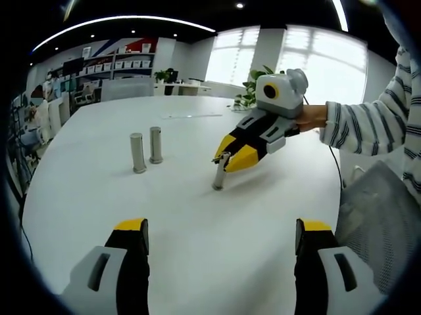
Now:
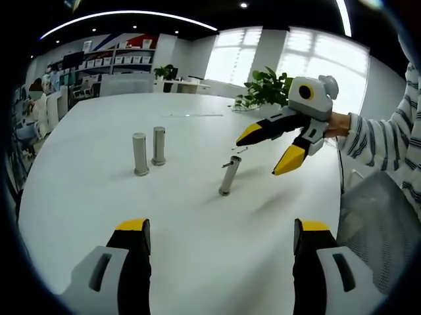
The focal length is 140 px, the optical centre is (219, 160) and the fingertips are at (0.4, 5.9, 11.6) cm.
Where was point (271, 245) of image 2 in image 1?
[272, 244]
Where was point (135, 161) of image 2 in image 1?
[133, 160]
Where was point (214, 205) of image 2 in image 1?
[210, 201]
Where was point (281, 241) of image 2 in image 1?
[283, 239]
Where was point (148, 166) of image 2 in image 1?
[146, 164]
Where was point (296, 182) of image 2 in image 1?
[294, 179]
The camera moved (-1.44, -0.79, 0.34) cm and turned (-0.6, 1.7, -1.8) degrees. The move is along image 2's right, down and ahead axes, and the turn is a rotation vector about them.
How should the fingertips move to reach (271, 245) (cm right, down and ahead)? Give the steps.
Match in image 1: (272, 244)
Lens distortion: too large to triangulate
Depth by eye ≈ 14.6 cm
Right of the camera ≈ 6.6 cm
Down from the camera ≈ 11.0 cm
Offset = (right, down, depth) - fingertips = (6.6, 11.0, 14.6) - (0.4, 5.9, 11.6) = (6.2, 5.1, 3.0) cm
Would the fingertips close on that exact spot? no
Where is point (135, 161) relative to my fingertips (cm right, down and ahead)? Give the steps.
Match in image 1: (133, 160)
Lens distortion: too large to triangulate
Depth by eye ≈ 18.4 cm
Right of the camera ≈ -12.7 cm
Down from the camera ≈ 0.2 cm
Offset = (right, down, depth) - fingertips = (-12.7, 0.2, 18.4) - (0.4, 5.9, 11.6) = (-13.1, -5.7, 6.8) cm
Would the fingertips close on that exact spot? no
